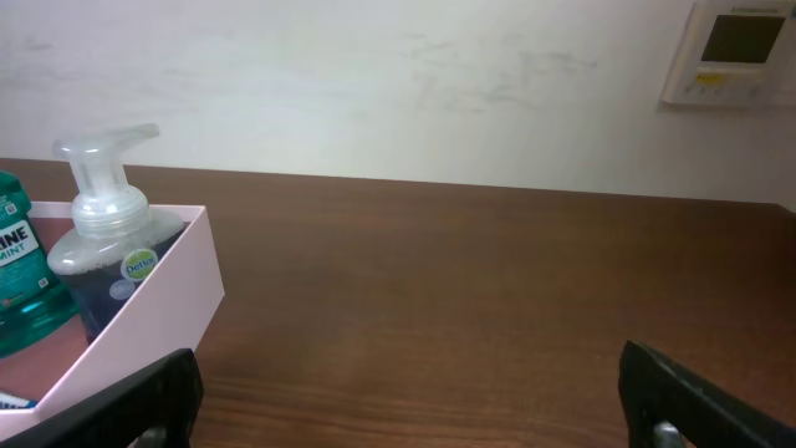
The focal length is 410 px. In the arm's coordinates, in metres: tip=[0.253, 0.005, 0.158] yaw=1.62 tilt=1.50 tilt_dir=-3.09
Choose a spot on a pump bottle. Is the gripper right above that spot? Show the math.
Pump bottle: pixel (106, 237)
Spot straight below the gripper: below the picture
Gap right in the picture ≈ -0.183 m
Gap up in the picture ≈ 0.151 m
Picture right, in the arm's axes = (cos(yaw), sin(yaw)) = (cos(1.62), sin(1.62)) = (-0.049, 0.999)
Picture up, in the arm's axes = (-sin(yaw), cos(yaw)) = (-0.999, -0.049)
Move = gap right × picture right + gap up × picture up = -0.183 × (-0.049, 0.999) + 0.151 × (-0.999, -0.049) = (-0.142, -0.190) m
Target = tip + move = (0.253, 0.005) + (-0.142, -0.190) = (0.111, -0.185) m
Distance to move = √((-0.142)² + (-0.190)²) = 0.237 m
Lined up (within 0.02 m)? 0.237 ≥ 0.02, so no
